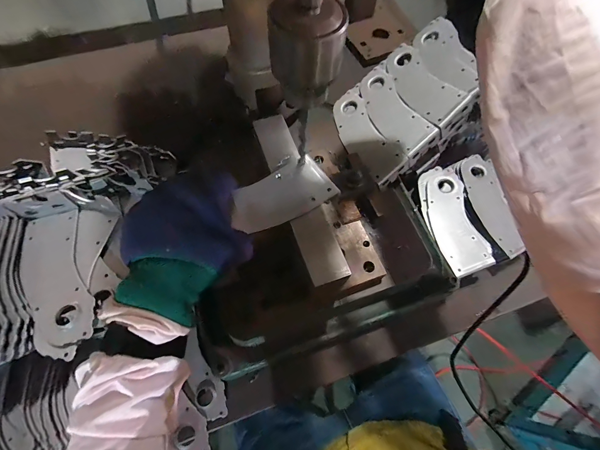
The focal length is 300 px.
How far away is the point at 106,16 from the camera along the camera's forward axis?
1005 mm

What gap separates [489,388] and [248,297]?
1.106 metres

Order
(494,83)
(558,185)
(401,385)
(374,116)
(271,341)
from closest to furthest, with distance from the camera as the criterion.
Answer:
1. (558,185)
2. (494,83)
3. (271,341)
4. (374,116)
5. (401,385)

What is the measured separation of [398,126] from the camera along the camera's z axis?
1.574ft

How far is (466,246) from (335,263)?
0.271 metres

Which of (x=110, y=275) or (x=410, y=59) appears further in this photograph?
(x=410, y=59)

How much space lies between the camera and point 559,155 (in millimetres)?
193

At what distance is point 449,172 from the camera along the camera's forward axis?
50.1cm

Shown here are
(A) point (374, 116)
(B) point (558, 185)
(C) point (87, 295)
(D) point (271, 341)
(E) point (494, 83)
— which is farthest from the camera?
(A) point (374, 116)

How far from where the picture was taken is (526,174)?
21.1 cm

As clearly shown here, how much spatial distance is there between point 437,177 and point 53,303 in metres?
0.552

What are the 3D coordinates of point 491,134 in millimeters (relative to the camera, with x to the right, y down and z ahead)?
(145, -68, 226)

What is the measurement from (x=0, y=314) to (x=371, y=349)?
1.430 feet

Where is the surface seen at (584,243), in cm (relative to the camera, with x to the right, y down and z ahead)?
(17.4, 1.1, 18.3)

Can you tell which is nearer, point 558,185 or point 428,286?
point 558,185

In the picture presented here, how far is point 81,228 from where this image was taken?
0.367m

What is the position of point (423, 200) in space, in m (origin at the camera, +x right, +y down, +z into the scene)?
(0.207, -0.041, 0.504)

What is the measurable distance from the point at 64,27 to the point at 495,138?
1.324 meters

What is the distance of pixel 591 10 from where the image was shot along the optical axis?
18.4cm

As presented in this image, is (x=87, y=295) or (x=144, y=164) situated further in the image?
(x=144, y=164)

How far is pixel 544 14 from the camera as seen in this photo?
19.4cm

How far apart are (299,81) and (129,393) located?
10.09 inches

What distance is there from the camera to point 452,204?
485 mm
